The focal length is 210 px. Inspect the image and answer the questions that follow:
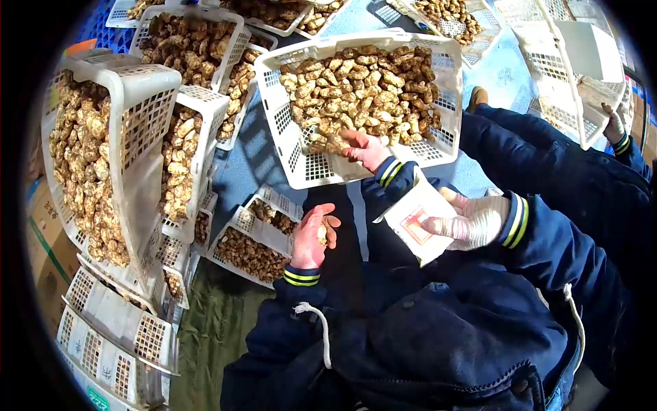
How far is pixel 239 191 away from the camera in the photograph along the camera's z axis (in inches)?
41.43

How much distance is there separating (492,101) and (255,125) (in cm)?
127.3

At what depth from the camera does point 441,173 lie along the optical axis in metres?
1.091

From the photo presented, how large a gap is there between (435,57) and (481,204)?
442 mm

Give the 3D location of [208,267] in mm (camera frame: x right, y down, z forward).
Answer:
(-956, 438, 1218)

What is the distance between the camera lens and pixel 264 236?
0.950m

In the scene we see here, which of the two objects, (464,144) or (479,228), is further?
(464,144)

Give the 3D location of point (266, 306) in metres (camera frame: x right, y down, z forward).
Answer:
(-0.140, 0.182, 0.331)

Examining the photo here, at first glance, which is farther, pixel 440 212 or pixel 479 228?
pixel 440 212

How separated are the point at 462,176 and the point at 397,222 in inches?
44.26

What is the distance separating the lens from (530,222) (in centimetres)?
18.3

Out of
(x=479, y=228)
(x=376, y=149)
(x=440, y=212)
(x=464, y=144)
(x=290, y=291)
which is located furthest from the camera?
(x=464, y=144)

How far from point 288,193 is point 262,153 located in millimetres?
282

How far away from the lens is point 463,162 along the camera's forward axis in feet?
3.719

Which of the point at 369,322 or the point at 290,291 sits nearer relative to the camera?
the point at 369,322

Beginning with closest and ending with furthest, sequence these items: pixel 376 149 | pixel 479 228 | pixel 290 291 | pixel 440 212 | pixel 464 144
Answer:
1. pixel 479 228
2. pixel 440 212
3. pixel 290 291
4. pixel 376 149
5. pixel 464 144

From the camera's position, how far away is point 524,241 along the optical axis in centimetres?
19.2

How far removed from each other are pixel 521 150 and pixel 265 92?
66.9cm

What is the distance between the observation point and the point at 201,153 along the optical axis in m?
0.285

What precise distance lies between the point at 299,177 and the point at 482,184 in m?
1.223

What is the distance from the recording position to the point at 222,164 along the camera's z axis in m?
0.934

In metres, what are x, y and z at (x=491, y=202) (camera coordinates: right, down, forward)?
(0.202, -0.004, 0.239)

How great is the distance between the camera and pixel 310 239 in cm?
36.5
